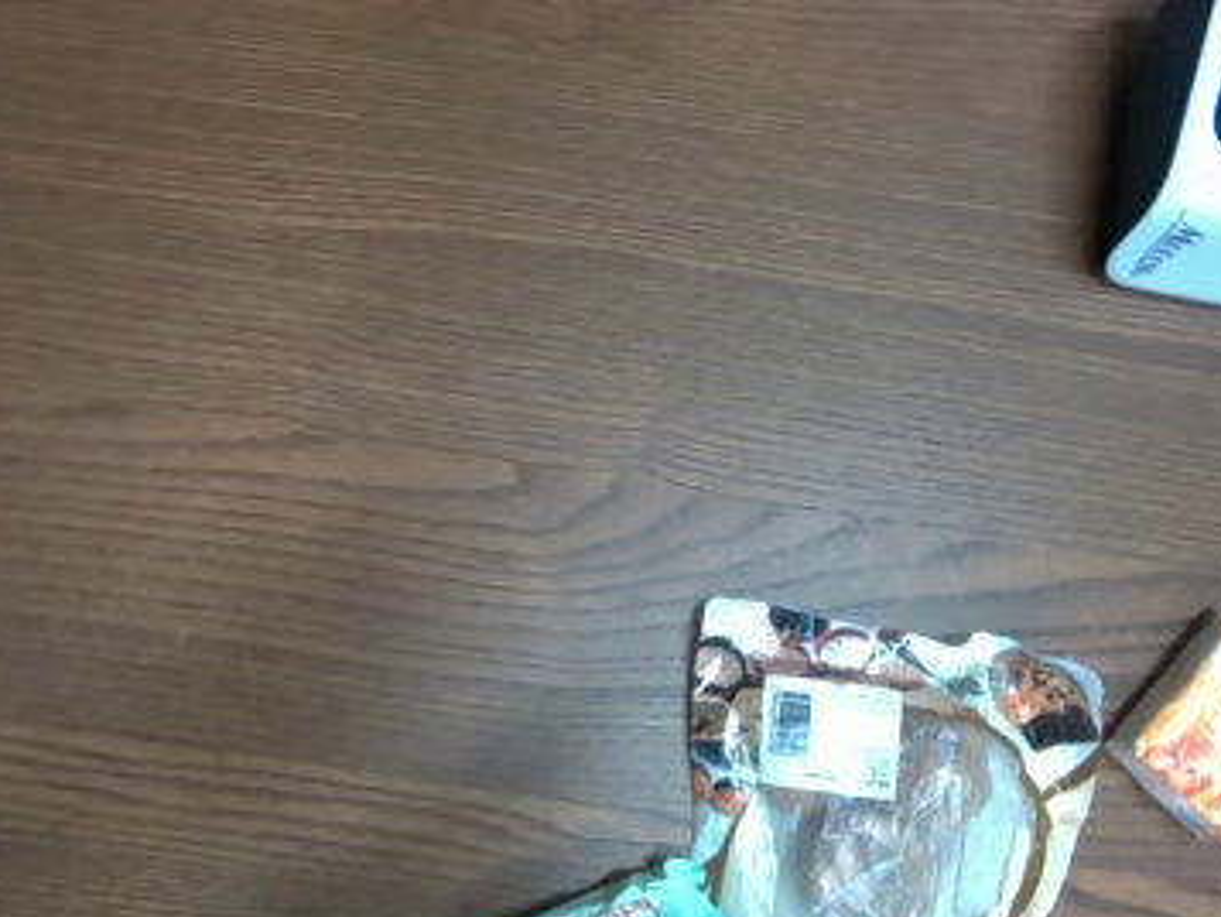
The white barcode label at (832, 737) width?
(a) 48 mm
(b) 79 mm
a
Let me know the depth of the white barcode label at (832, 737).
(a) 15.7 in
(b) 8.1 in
a
